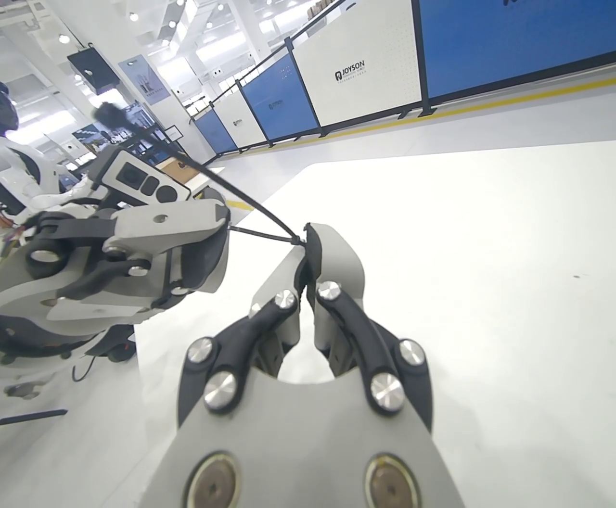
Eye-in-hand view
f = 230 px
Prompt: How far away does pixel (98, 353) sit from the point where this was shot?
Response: 126.4 cm.

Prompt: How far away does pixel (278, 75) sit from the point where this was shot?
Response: 277.6 cm.

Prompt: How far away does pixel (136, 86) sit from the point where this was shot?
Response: 383.2 cm.

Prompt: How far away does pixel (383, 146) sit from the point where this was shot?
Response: 196.0 cm.

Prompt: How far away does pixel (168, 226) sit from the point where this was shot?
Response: 10.0 cm.

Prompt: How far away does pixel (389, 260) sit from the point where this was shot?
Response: 27.8 cm.

